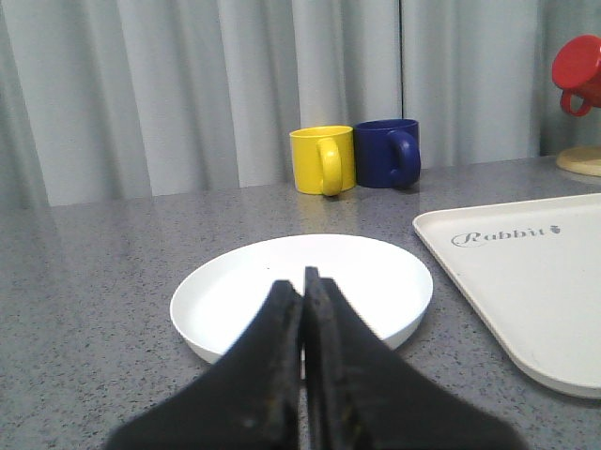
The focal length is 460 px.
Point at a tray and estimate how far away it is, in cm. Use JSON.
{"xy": [522, 260], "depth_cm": 37.3}
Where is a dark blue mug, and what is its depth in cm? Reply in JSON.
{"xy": [387, 144], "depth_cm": 60.4}
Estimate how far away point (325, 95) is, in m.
0.681
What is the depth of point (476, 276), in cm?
35.6
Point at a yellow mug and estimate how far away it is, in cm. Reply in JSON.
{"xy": [322, 149], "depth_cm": 59.2}
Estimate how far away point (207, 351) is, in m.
0.265
